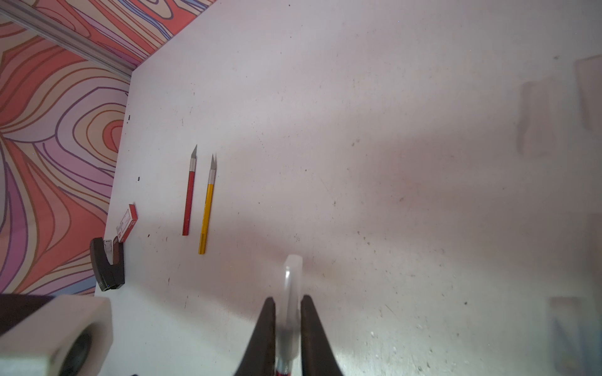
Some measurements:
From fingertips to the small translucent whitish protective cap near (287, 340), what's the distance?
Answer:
28 mm
